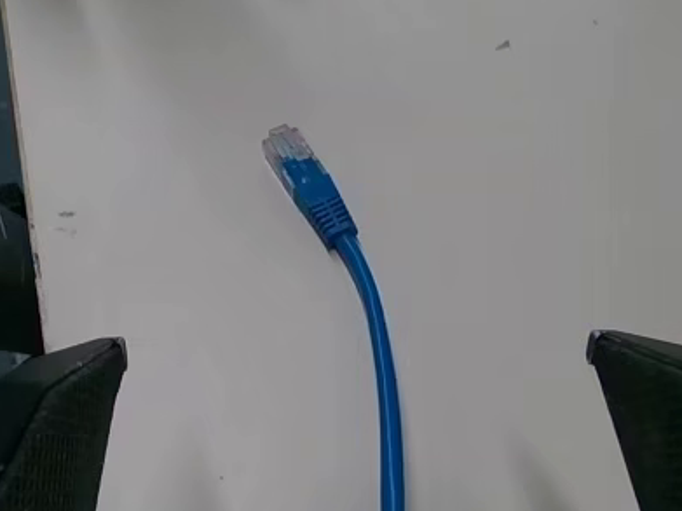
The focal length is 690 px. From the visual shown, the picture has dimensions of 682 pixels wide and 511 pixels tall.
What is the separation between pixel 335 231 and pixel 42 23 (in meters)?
0.131

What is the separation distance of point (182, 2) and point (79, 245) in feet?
0.351

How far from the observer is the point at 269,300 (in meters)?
0.188

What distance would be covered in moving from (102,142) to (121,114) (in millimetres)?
13

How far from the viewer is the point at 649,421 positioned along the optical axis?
0.089 m

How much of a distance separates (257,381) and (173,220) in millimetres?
56

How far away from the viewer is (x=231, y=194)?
206 millimetres

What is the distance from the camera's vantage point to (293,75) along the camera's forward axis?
235mm

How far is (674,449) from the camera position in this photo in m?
0.083

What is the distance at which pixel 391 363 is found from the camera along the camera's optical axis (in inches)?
6.98

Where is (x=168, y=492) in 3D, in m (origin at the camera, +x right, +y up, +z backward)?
(-0.041, -0.056, -0.157)

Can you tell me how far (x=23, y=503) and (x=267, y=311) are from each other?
12.5cm

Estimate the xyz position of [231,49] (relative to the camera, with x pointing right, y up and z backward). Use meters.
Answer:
(-0.038, 0.071, -0.239)

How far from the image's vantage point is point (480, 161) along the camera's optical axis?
0.223 metres

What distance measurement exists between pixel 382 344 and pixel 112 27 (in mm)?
149

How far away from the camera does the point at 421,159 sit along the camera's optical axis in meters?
0.221

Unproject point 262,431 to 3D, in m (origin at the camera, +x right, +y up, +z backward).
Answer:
(-0.019, -0.044, -0.167)

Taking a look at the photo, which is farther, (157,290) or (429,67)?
(429,67)

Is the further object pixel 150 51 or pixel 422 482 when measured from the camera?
pixel 150 51

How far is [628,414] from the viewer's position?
9.4 centimetres

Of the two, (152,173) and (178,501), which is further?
(152,173)
